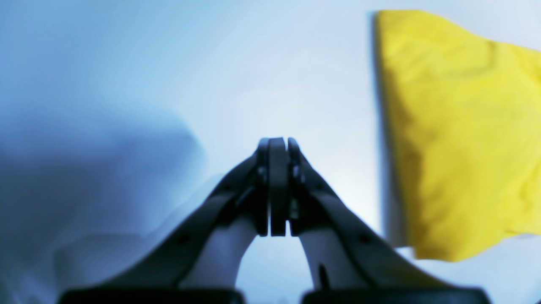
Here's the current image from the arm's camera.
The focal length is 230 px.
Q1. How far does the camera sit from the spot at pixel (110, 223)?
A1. 6.0 inches.

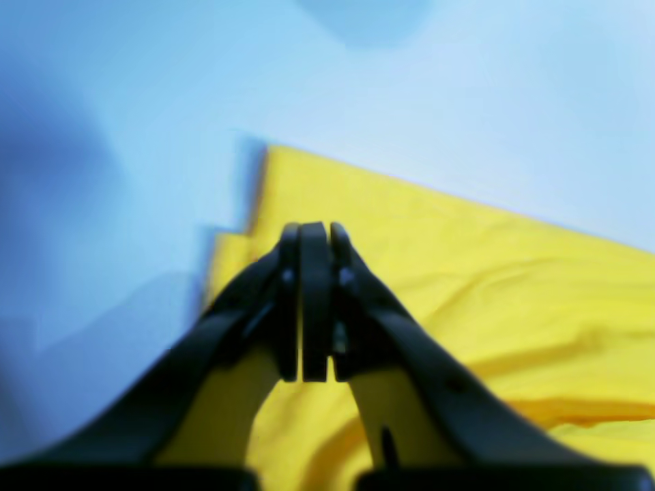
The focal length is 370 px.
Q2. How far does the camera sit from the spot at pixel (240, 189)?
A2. 8.3 inches.

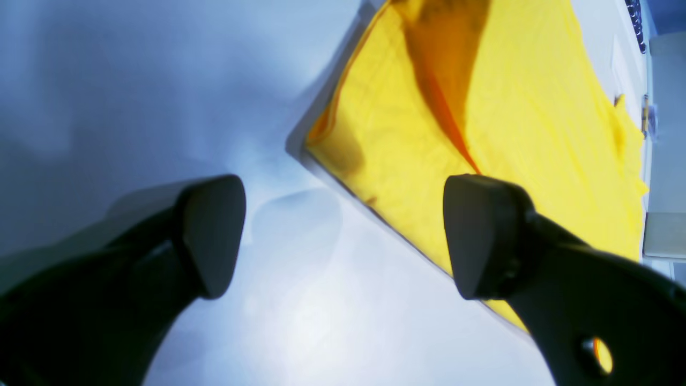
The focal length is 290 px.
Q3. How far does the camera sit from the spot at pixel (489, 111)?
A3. 9.1 inches.

